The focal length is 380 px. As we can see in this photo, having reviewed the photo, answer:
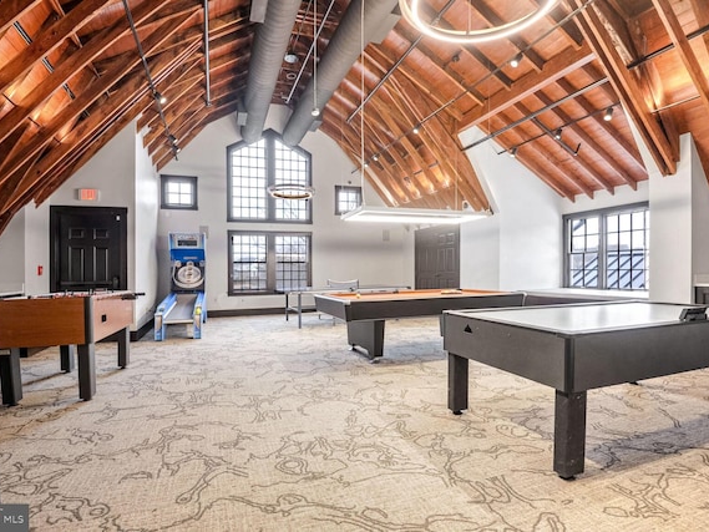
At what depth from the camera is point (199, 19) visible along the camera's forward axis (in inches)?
212

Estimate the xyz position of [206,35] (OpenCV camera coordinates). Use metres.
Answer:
(-1.96, -3.04, 5.00)

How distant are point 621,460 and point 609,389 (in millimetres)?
1912

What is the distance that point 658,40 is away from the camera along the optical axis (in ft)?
17.4

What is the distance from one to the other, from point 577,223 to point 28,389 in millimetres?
10773

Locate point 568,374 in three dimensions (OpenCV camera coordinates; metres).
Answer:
(1.33, 0.67, 2.44)

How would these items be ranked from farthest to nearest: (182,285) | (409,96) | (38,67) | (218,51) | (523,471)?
(182,285) → (409,96) → (218,51) → (38,67) → (523,471)

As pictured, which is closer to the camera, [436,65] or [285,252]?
[436,65]

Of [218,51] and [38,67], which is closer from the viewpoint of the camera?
[38,67]

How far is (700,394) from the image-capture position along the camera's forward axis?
14.0 feet

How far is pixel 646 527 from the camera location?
79.9 inches

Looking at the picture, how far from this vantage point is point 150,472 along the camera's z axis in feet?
8.18

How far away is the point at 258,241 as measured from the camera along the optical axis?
11.4 meters

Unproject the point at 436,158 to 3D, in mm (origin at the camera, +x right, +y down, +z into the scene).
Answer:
(1943, -2545, 9207)

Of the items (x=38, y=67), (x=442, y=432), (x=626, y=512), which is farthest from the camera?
(x=38, y=67)

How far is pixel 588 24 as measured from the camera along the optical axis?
194 inches

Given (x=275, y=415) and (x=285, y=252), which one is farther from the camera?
(x=285, y=252)

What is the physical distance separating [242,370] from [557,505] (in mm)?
3929

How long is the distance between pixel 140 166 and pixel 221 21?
3388 mm

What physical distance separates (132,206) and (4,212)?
1.82 metres

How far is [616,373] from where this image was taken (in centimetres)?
265

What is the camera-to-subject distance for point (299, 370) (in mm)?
5094

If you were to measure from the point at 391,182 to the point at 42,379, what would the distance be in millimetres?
9629
